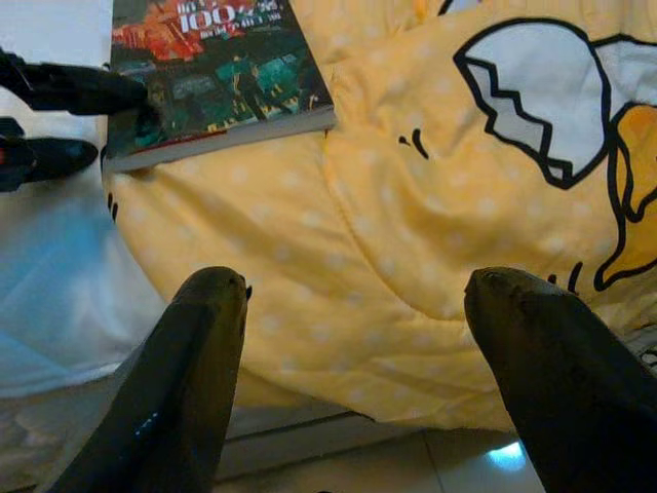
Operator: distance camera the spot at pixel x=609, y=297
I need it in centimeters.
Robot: About 28.5 cm
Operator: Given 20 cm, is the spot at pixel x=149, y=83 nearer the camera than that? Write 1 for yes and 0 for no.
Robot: 0
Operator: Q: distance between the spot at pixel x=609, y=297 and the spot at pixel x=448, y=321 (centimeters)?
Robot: About 12.1 cm
